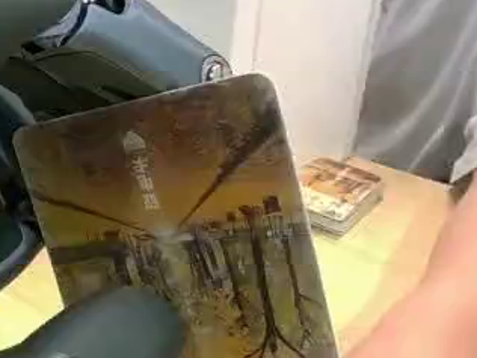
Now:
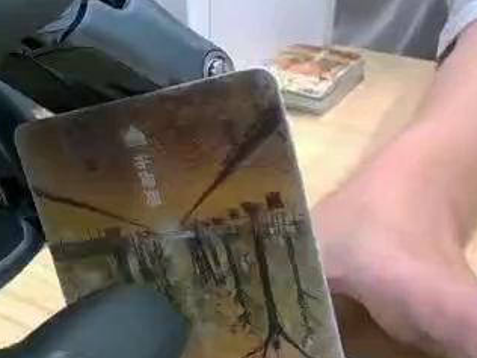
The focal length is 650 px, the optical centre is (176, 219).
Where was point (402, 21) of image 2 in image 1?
[418, 137]
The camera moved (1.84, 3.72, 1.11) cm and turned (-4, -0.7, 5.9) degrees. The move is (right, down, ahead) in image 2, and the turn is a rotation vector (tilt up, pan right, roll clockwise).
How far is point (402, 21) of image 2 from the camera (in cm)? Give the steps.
Same point in image 1: (418, 137)
Lens distortion: small
With the camera's turn undone = (418, 137) rotated by (4, 0.7, -5.9) degrees = (418, 65)
Disparity in y = 65 - 21 = 44 px
Pixels from centre = 65 - 219 = -154 px
Depth = (focal length * move down - pixels from centre * move ahead) / disparity = (650 * 3.72 - (-154) * 1.11) / 44 = (2418 - (-170.94)) / 44 = 2588.94 / 44 = 58.8 cm
